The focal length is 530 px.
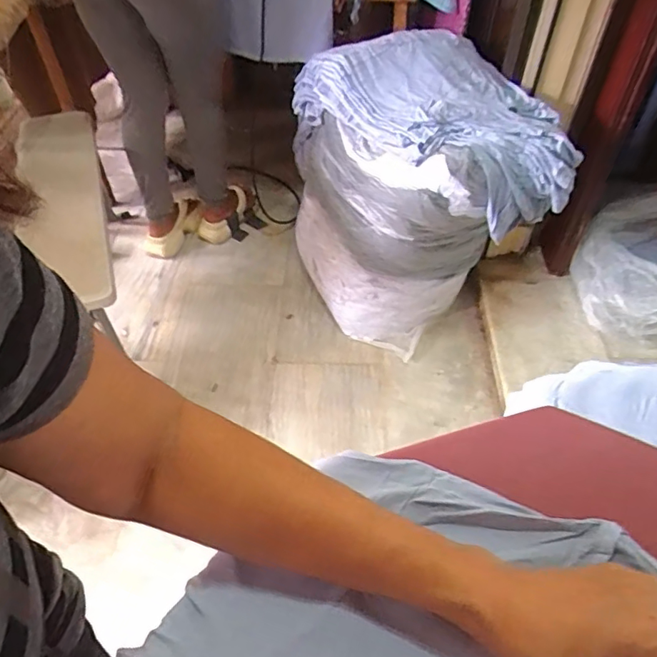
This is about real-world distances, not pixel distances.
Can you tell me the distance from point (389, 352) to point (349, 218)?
1.259ft

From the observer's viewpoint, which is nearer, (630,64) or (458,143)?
(458,143)

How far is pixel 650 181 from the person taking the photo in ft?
5.33

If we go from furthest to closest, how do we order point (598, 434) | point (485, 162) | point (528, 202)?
1. point (528, 202)
2. point (485, 162)
3. point (598, 434)

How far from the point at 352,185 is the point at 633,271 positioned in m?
0.77

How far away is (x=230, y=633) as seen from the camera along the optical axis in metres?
0.31

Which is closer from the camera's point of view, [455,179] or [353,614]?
[353,614]

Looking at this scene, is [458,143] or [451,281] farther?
[451,281]

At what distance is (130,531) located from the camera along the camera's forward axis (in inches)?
46.07

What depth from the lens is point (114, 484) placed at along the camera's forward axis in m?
0.29

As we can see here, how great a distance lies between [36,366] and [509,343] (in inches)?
54.61

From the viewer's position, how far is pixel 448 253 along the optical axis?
1350 mm

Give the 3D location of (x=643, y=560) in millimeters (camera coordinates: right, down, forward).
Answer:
(190, 140, 322)

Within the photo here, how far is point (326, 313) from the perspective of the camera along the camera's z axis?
1558 mm

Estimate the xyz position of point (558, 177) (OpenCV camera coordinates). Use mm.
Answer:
(492, -323, 1143)

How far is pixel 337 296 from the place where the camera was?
149.6cm

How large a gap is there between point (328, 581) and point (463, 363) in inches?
47.88

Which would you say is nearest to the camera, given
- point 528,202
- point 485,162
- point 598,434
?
point 598,434

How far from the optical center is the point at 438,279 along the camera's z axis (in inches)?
56.91

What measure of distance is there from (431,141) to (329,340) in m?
0.64

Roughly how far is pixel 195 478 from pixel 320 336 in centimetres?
123.3

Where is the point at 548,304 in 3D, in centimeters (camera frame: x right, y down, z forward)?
(64.2, -7.0, 156.2)

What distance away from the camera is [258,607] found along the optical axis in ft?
1.05
